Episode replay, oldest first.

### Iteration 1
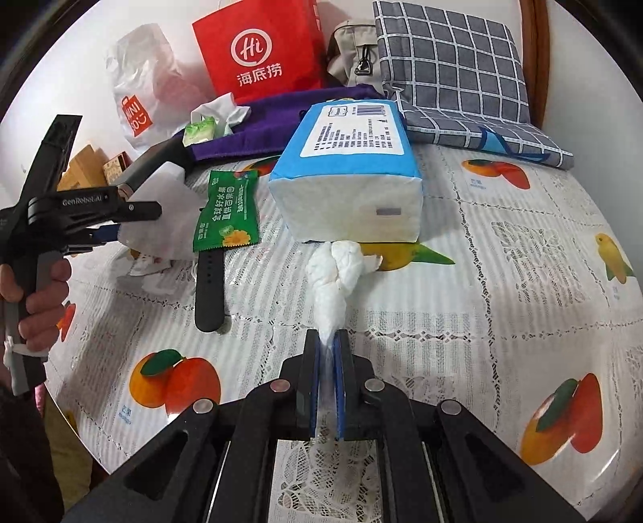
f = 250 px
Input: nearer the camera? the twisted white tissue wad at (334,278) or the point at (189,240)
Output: twisted white tissue wad at (334,278)

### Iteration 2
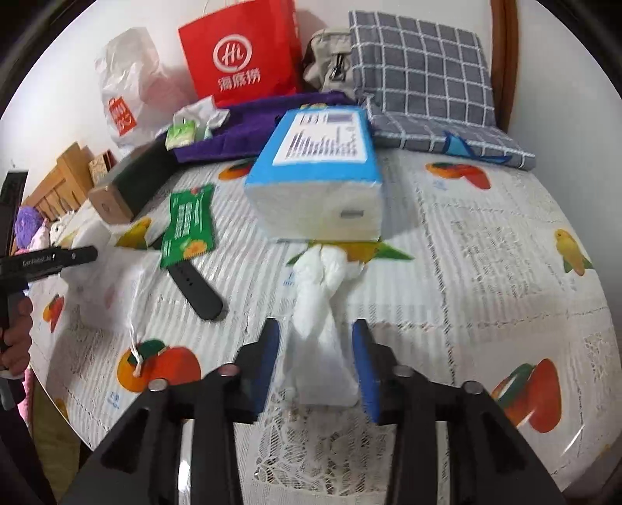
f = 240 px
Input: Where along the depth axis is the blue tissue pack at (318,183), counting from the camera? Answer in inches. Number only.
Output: 5.4
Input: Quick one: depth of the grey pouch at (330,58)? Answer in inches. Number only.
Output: 13.2
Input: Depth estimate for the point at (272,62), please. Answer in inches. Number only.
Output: 13.1

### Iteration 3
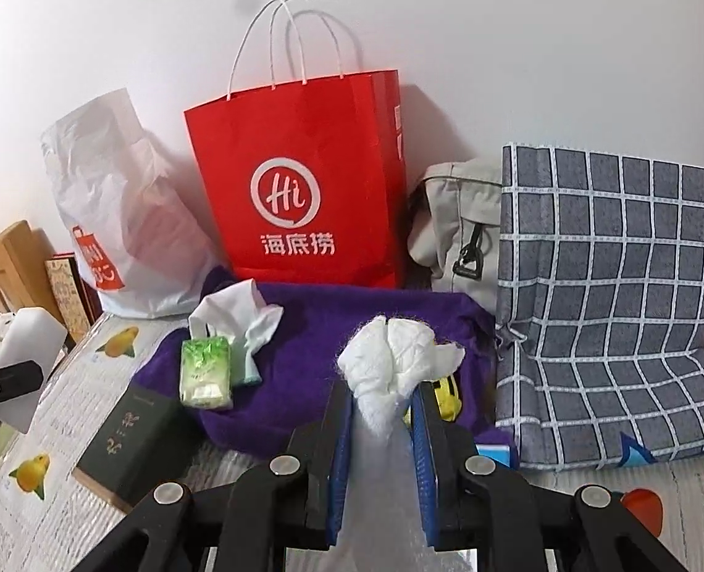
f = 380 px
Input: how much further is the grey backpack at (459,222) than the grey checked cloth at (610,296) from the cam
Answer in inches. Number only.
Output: 3.5
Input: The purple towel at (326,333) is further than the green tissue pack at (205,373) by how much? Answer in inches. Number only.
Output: 3.0
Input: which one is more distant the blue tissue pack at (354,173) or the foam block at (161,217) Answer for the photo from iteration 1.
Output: foam block
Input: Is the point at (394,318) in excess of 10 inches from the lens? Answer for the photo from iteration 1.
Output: nope
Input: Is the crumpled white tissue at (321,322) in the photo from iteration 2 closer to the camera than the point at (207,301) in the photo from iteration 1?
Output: yep
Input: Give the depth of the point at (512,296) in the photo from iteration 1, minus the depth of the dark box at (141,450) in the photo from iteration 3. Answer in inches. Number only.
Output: -5.7
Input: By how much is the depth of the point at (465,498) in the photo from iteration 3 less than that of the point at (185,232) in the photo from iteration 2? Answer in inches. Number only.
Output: 5.4
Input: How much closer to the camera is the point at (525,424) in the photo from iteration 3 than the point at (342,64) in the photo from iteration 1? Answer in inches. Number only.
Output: 2.5
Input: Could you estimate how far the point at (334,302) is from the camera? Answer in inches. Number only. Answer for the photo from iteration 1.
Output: 5.0
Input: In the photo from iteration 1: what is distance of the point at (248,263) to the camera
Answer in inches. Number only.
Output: 6.7
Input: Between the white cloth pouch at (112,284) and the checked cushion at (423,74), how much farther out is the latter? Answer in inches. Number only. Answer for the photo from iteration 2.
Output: 3.9
